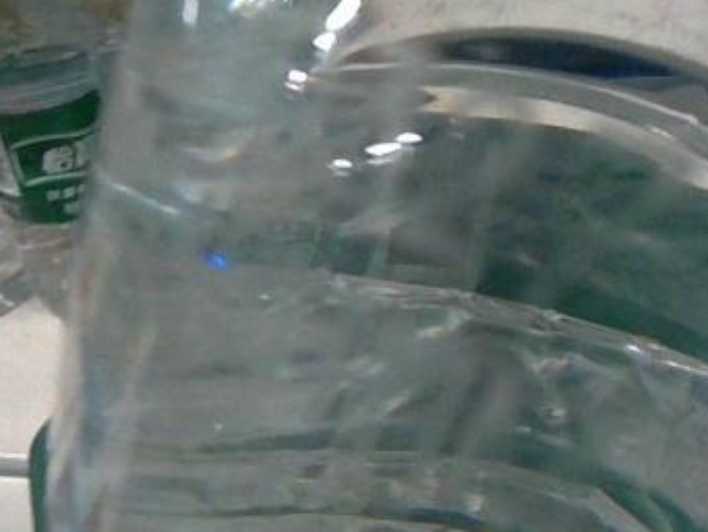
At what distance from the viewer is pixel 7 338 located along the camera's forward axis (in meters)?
0.402

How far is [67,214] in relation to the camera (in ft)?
1.193

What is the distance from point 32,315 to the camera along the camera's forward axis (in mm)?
416

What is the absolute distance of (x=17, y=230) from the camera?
379 millimetres

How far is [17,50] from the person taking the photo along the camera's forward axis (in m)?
0.324

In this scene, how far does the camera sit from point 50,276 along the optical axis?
39.6cm
